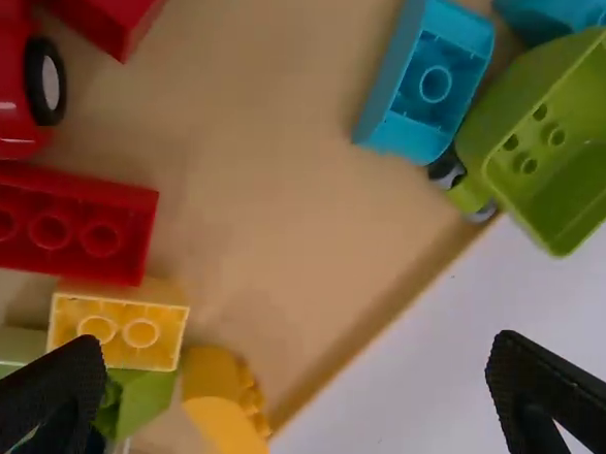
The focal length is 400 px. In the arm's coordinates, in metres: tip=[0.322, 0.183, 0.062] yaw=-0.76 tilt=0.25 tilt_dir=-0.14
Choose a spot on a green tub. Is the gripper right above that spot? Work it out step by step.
Green tub: pixel (567, 143)
Spot straight below the gripper: (255, 228)
Gap right in the picture ≈ 0.130 m
Gap up in the picture ≈ 0.036 m
Picture right, in the arm's axes = (cos(yaw), sin(yaw)) = (cos(-0.76), sin(-0.76)) = (0.725, -0.689)
Picture up, in the arm's axes = (-sin(yaw), cos(yaw)) = (0.689, 0.725)
Move = gap right × picture right + gap up × picture up = 0.130 × (0.725, -0.689) + 0.036 × (0.689, 0.725) = (0.119, -0.063) m
New position = tip + move = (0.322, 0.183) + (0.119, -0.063) = (0.441, 0.120) m
Length of the move = √(0.119² + (-0.063)²) = 0.135 m
Lined up (within 0.02 m)? 0.135 ≥ 0.02, so no
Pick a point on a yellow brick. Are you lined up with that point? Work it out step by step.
Yellow brick: pixel (117, 325)
Spot straight below the gripper: (255, 228)
Gap right in the picture ≈ -0.058 m
Gap up in the picture ≈ -0.029 m
Picture right, in the arm's axes = (cos(yaw), sin(yaw)) = (cos(-0.76), sin(-0.76)) = (0.725, -0.689)
Picture up, in the arm's axes = (-sin(yaw), cos(yaw)) = (0.689, 0.725)
Move = gap right × picture right + gap up × picture up = -0.058 × (0.725, -0.689) + (-0.029) × (0.689, 0.725) = (-0.062, 0.019) m
New position = tip + move = (0.322, 0.183) + (-0.062, 0.019) = (0.260, 0.202) m
Length of the move = √((-0.062)² + 0.019²) = 0.065 m
Lined up (within 0.02 m)? 0.065 ≥ 0.02, so no
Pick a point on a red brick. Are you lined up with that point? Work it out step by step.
Red brick: pixel (50, 226)
Spot straight below the gripper: (255, 228)
Gap right in the picture ≈ -0.074 m
Gap up in the picture ≈ 0.014 m
Picture right, in the arm's axes = (cos(yaw), sin(yaw)) = (cos(-0.76), sin(-0.76)) = (0.725, -0.689)
Picture up, in the arm's axes = (-sin(yaw), cos(yaw)) = (0.689, 0.725)
Move = gap right × picture right + gap up × picture up = -0.074 × (0.725, -0.689) + 0.014 × (0.689, 0.725) = (-0.044, 0.061) m
New position = tip + move = (0.322, 0.183) + (-0.044, 0.061) = (0.278, 0.244) m
Length of the move = √((-0.044)² + 0.061²) = 0.075 m
Lined up (within 0.02 m)? 0.075 ≥ 0.02, so no
